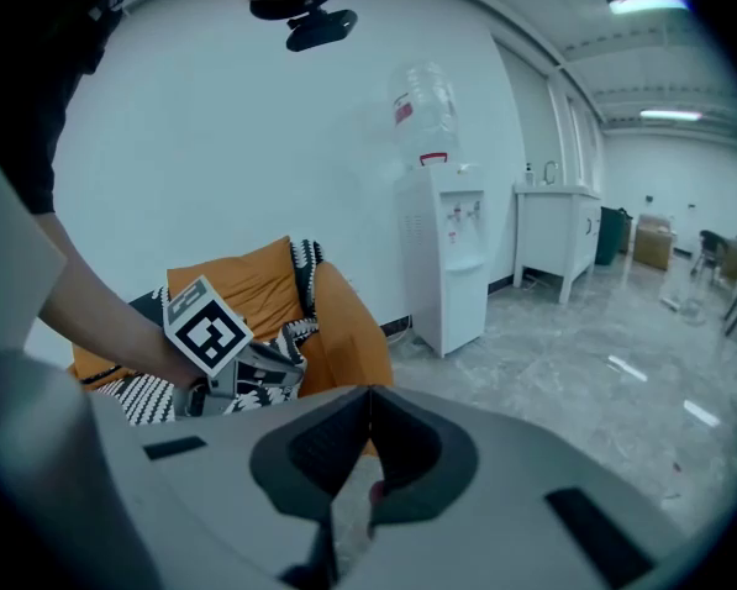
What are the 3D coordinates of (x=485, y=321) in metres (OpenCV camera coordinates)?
(0.734, 0.170, 1.043)

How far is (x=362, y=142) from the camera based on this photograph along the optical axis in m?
0.705

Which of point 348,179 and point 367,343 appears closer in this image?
point 367,343

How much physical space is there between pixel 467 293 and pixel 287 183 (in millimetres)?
918

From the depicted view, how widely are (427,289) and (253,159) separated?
94.6cm

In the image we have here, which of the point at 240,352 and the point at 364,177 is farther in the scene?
the point at 364,177

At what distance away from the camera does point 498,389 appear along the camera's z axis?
0.629 metres

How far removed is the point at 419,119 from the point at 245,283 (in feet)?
2.846

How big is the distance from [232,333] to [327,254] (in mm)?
719

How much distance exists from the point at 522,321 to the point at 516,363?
38.8 cm

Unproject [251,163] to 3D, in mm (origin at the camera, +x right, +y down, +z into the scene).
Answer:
(-496, -546, 608)

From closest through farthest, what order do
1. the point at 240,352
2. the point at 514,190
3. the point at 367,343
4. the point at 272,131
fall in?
1. the point at 240,352
2. the point at 367,343
3. the point at 272,131
4. the point at 514,190

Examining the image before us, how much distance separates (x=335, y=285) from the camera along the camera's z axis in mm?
475

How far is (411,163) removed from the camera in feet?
2.216

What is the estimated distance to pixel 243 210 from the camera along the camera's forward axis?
66.7 centimetres

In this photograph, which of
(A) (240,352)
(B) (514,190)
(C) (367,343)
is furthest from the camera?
(B) (514,190)

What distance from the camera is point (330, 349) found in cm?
25.9

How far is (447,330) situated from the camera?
0.804 meters

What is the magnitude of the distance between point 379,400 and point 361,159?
931mm

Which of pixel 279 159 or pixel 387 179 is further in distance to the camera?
pixel 387 179

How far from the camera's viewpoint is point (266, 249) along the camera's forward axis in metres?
0.620

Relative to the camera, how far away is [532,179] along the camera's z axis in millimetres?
944

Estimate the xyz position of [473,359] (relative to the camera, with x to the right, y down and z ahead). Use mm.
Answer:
(510, 320, 810)
